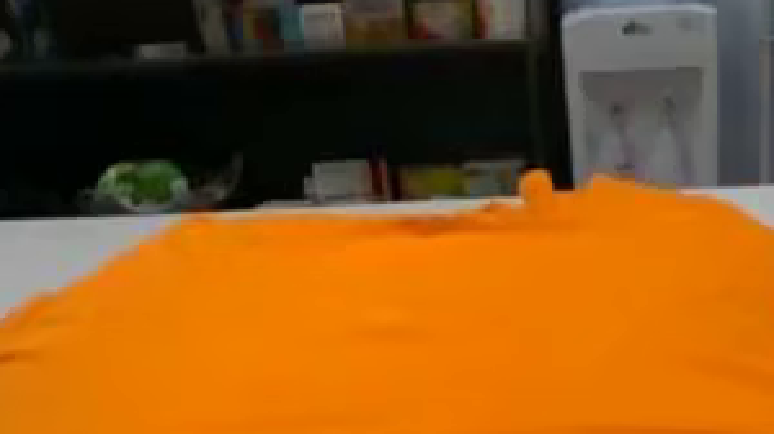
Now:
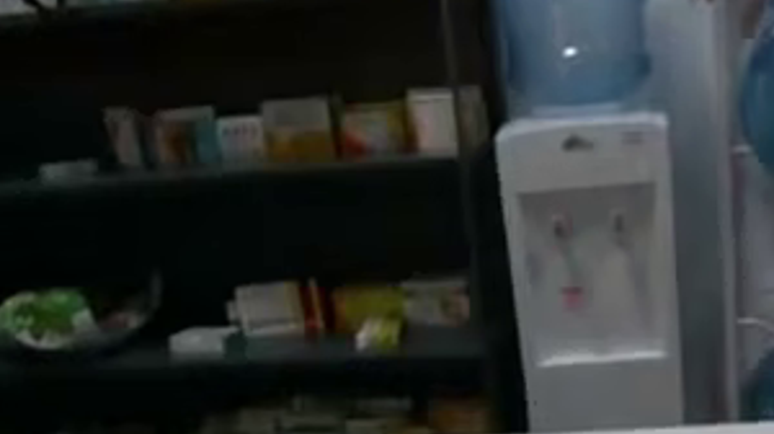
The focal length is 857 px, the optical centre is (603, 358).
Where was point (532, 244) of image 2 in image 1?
[591, 121]
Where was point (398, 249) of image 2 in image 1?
[460, 132]
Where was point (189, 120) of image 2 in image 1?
[273, 6]
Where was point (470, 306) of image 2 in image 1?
hidden
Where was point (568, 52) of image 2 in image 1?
out of view
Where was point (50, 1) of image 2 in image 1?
out of view
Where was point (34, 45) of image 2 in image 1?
out of view
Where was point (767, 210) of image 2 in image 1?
out of view
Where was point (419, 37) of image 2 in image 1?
out of view
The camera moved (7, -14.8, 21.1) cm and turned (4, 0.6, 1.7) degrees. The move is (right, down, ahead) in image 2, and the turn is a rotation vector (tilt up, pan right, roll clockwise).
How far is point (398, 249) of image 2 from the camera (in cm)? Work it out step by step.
Match in image 1: (460, 132)
Lens distortion: small
Corrected for the turn = (460, 132) rotated by (-4, -0.6, -1.7) degrees = (447, 199)
Disparity in y = 199 - 249 = -50 px
Pixels from centre = 199 - 358 = -159 px
Depth = (focal length × move down - pixels from centre × move ahead) / disparity = (857 × (-14.8) - (-159) × 21.1) / (-50) = (-12683.6 - (-3354.9)) / (-50) = -9328.7 / (-50) = 186.6 cm
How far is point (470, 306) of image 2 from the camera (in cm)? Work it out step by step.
Match in image 1: hidden, so can't triangulate
Estimated depth ≈ 180.0 cm
